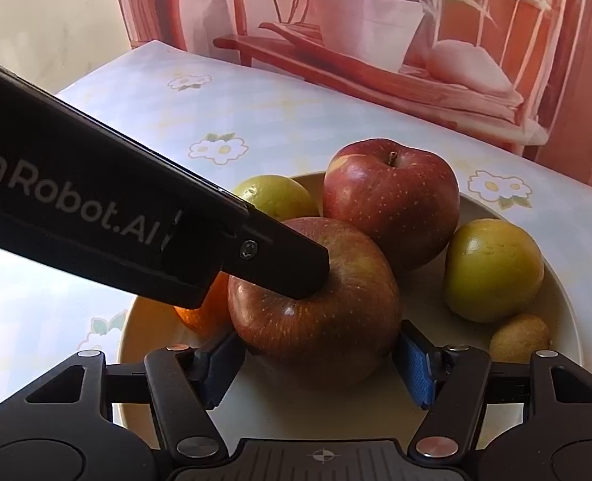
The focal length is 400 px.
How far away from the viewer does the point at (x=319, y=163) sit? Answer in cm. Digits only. 27.3
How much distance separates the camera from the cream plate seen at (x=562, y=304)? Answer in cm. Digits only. 14.9
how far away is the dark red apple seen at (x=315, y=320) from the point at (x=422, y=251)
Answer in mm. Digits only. 75
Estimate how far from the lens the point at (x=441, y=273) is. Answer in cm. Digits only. 19.5
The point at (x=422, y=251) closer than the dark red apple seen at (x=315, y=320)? nope
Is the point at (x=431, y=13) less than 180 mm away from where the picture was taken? nope
